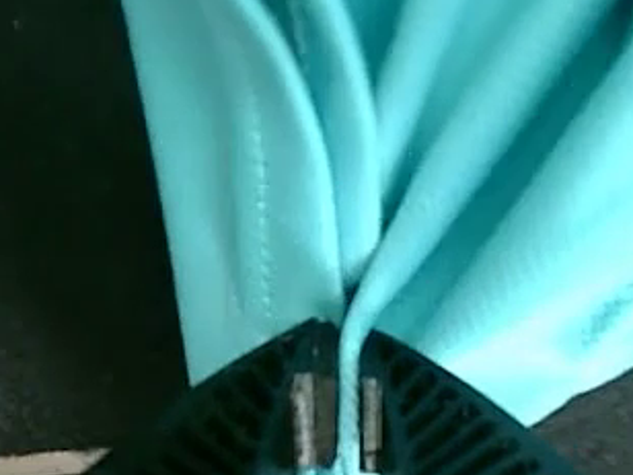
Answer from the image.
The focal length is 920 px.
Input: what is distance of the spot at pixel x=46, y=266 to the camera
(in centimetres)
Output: approx. 15.4 centimetres
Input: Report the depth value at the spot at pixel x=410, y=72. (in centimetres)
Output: approx. 12.5 centimetres
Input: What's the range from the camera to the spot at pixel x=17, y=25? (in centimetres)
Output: approx. 13.2 centimetres
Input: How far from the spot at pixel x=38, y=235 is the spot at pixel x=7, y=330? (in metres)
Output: approx. 0.021 metres
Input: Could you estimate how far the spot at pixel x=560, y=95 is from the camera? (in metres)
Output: approx. 0.126 metres
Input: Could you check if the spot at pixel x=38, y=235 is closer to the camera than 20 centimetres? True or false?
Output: true
